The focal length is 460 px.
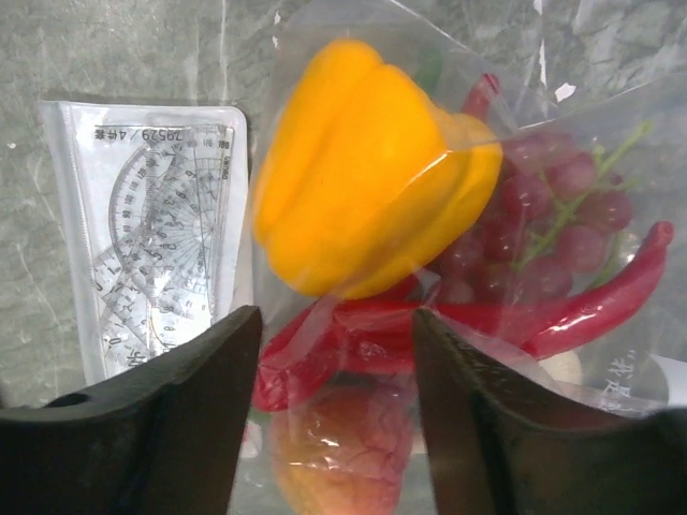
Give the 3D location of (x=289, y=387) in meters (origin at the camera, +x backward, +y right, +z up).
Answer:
(-0.159, -0.018, -0.045)

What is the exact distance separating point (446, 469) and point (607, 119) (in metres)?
0.179

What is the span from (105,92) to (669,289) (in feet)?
0.907

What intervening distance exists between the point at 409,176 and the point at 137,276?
0.144 meters

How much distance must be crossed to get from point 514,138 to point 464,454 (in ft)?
0.511

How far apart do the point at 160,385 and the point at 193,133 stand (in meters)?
0.139

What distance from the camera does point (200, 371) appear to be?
91 millimetres

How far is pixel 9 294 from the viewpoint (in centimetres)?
21.6

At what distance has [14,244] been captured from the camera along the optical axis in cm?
20.9

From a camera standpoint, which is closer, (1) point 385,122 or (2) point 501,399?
(2) point 501,399

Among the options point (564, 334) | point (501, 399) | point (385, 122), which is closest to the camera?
point (501, 399)

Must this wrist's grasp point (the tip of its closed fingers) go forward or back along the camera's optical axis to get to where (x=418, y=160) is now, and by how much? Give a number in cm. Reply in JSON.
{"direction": "back", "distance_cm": 2.3}

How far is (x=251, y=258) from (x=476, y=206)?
0.108 m

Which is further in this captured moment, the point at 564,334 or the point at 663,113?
the point at 663,113

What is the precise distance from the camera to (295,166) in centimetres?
14.1

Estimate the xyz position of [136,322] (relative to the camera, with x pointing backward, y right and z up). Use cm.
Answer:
(-21.8, -9.7, -3.0)

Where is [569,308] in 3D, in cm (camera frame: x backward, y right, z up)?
(-15.9, 7.9, -1.8)

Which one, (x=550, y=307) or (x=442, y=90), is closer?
(x=550, y=307)

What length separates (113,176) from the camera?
0.657 ft

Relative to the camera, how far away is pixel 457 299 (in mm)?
163

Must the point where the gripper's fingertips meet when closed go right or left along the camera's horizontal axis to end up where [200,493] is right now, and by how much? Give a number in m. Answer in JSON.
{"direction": "left", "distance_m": 0.025}

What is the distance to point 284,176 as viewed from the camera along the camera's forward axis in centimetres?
14.3

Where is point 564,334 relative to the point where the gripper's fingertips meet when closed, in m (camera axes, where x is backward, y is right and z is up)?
(-0.010, 0.080, -0.008)

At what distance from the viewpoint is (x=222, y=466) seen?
106mm

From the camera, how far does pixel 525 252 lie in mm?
163

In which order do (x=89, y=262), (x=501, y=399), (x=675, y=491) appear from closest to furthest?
1. (x=675, y=491)
2. (x=501, y=399)
3. (x=89, y=262)

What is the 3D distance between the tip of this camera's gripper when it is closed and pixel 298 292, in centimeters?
1.5
